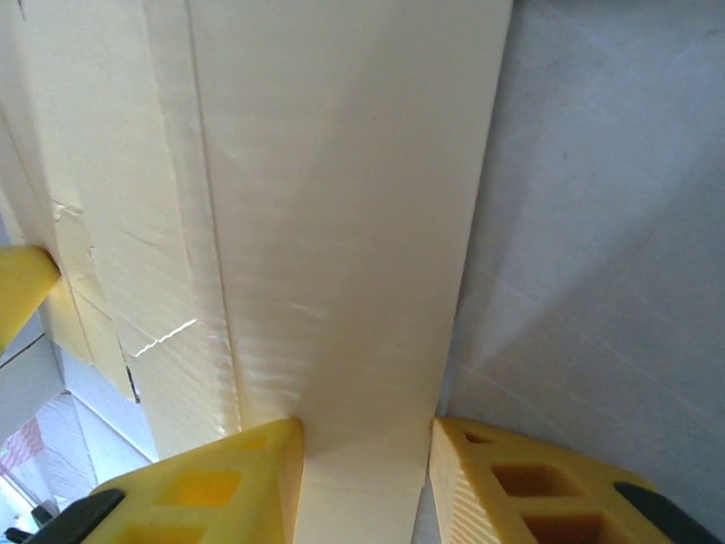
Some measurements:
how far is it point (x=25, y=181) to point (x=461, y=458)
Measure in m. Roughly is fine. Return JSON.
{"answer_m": 0.17}
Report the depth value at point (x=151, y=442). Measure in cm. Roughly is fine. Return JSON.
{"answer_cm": 19}
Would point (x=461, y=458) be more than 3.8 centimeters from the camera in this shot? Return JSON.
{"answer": true}
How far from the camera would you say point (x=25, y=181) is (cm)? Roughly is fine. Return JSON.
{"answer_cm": 16}
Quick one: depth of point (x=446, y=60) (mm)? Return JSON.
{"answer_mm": 62}
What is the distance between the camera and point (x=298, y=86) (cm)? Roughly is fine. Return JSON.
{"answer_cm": 7}
